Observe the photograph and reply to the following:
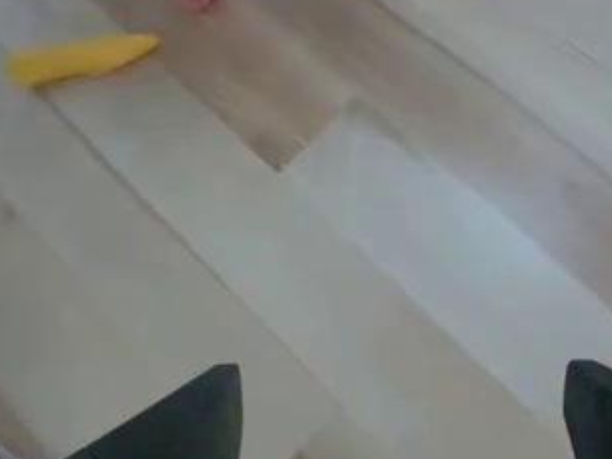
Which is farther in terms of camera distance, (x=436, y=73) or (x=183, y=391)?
(x=436, y=73)

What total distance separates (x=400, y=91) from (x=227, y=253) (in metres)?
0.091

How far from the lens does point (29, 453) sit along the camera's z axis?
25.1 centimetres

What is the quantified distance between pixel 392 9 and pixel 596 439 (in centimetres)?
21.0

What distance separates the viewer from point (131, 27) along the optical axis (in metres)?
0.294

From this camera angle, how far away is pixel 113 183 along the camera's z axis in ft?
0.901

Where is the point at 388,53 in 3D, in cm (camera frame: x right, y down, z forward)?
(3.2, -6.9, 25.9)

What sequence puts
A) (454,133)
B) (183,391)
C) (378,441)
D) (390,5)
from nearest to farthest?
1. (183,391)
2. (378,441)
3. (454,133)
4. (390,5)

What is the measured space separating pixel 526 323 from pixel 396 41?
12.0 cm

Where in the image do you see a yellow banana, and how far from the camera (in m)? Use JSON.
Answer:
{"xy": [81, 57], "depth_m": 0.285}

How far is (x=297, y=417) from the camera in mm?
228

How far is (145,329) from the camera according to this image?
25.3 centimetres

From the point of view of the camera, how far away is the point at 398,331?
0.227 m

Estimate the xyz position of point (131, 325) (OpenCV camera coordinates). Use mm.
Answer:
(-67, 38, 255)

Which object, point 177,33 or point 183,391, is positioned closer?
point 183,391

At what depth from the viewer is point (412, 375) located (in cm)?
22.2

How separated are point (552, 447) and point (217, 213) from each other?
0.487ft

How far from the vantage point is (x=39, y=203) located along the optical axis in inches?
11.08
